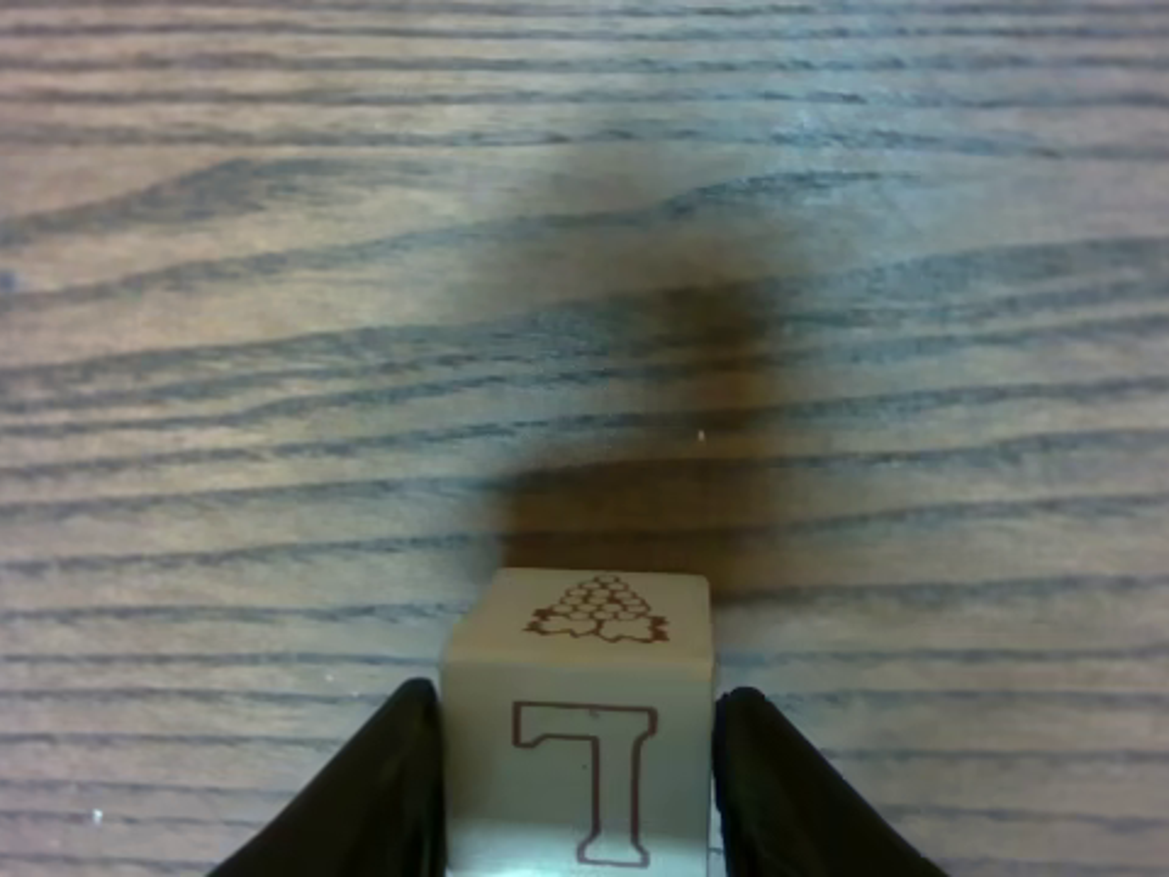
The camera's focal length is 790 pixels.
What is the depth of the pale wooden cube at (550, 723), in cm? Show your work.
True span ≈ 2.9 cm
Endpoints: (444, 723), (712, 723)
Span in pixels = 712 - 444 = 268 px
Distance = focal length * true span / span in pixels = 790 * 2.9 / 268 = 8.5 cm
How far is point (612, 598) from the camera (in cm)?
10.3
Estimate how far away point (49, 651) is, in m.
0.13
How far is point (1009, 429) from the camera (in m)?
0.11
